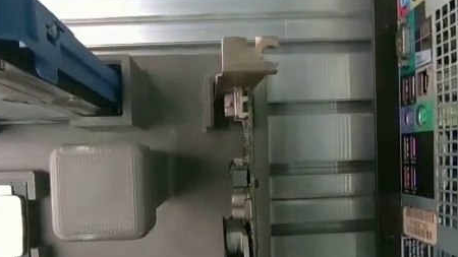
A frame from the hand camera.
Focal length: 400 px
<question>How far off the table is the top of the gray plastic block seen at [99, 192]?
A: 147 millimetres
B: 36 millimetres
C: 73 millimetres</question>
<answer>A</answer>
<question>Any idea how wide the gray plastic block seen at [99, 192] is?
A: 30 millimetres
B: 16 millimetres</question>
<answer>A</answer>
